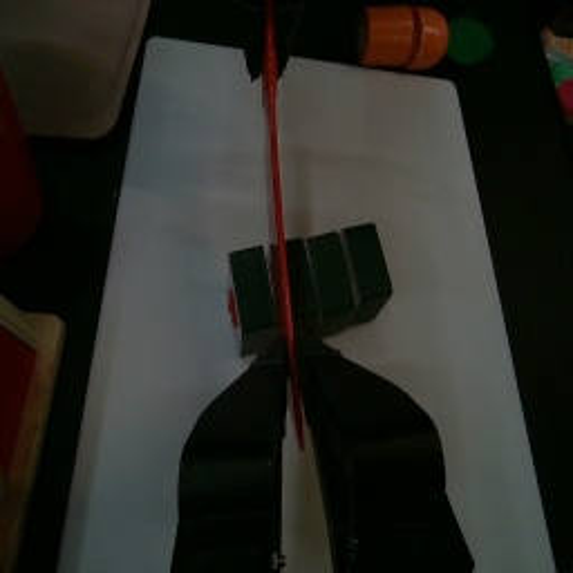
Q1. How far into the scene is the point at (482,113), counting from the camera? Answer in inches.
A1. ~10.5 in.

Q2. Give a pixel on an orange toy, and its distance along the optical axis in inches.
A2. (406,32), 9.7 in

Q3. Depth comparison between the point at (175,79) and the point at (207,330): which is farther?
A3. The point at (175,79).

